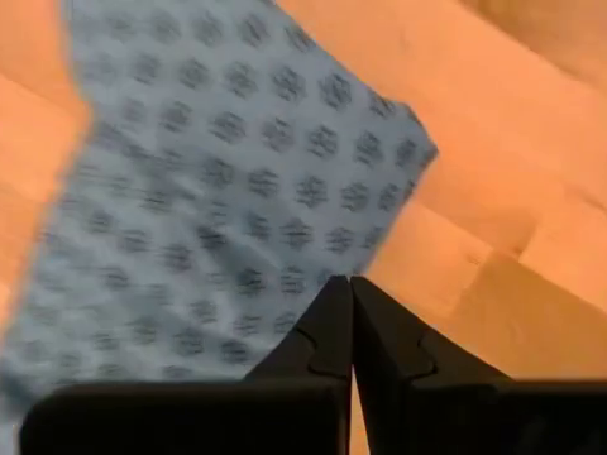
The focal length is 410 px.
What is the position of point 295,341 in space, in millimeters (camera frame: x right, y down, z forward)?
(-1, 19, 70)

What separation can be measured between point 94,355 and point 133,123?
125 millimetres

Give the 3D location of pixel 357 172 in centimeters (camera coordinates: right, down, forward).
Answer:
(2.7, -2.8, 20.8)

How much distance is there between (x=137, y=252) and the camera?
0.215 meters

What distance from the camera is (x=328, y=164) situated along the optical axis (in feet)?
0.680

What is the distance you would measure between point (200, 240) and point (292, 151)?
2.61 inches

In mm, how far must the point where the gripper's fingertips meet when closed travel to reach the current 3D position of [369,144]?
115

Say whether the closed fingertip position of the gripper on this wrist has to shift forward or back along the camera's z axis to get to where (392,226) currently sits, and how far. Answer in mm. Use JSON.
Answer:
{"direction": "forward", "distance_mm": 104}

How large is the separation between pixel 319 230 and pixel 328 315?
13.4 cm

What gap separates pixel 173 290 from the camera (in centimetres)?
21.8

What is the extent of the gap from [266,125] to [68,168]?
0.333 feet

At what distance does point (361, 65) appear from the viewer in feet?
0.664

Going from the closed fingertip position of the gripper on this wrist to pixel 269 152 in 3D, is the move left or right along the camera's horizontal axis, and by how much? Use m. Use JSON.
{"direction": "left", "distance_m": 0.030}

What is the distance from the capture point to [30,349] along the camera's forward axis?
0.222 m

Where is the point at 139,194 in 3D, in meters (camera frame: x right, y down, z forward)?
(-0.083, -0.017, 0.210)

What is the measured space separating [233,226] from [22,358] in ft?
0.443

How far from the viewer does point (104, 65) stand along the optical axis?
0.201 meters

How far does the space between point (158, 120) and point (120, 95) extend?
2.2cm

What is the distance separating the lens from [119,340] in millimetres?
222

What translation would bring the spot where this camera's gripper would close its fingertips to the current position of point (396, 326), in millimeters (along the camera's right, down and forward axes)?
(3, 0, -34)

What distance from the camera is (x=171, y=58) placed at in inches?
7.89

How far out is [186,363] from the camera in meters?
0.223
